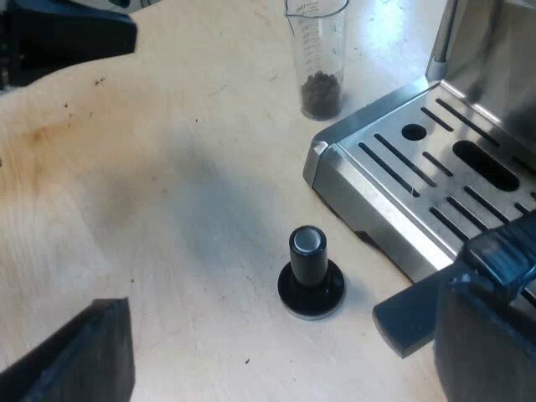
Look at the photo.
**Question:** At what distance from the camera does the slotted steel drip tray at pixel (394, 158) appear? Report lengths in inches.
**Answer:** Roughly 15.2 in.

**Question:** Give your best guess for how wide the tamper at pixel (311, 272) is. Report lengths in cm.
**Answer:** Roughly 4.6 cm.

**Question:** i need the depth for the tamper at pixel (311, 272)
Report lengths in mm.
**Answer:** Roughly 347 mm.

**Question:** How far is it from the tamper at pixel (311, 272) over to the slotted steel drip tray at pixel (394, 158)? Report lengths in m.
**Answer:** Roughly 0.111 m.

